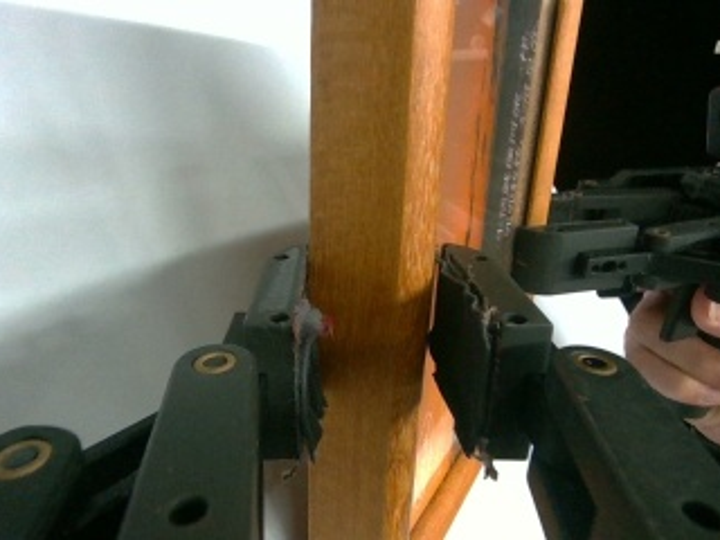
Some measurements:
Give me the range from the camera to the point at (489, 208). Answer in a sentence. Looking through the camera, the point at (489, 208) is about 16.3 cm away.
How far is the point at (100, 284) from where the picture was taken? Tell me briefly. The camera depth at the point at (100, 284) is 11.6 cm.
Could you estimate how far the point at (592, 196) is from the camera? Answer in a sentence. In camera coordinates, the point at (592, 196) has a depth of 21.3 cm.
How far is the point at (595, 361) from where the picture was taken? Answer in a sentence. From the viewpoint of this photo, the point at (595, 361) is 7.3 cm away.
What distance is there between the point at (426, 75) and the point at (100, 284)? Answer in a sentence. The actual distance between the point at (426, 75) and the point at (100, 284) is close to 9.1 cm.
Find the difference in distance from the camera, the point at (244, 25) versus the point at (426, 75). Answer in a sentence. The extra depth of the point at (244, 25) over the point at (426, 75) is 12.9 cm.
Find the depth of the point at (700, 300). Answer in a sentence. In camera coordinates, the point at (700, 300) has a depth of 18.4 cm.
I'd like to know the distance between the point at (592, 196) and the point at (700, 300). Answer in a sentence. The segment joining the point at (592, 196) and the point at (700, 300) has a length of 5.7 cm.
